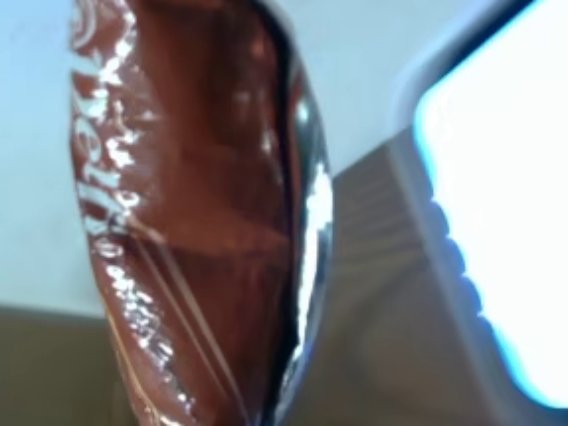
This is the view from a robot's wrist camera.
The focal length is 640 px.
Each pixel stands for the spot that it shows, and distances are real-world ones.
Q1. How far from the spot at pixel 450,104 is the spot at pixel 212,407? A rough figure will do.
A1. 242 mm

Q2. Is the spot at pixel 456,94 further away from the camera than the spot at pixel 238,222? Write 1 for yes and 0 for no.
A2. 1

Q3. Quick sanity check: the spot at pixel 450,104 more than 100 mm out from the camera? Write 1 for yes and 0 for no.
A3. 1

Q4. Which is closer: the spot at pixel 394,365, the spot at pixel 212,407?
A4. the spot at pixel 212,407

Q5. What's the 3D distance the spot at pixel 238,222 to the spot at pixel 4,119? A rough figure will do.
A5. 296 mm

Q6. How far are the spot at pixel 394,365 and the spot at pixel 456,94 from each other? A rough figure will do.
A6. 120 mm

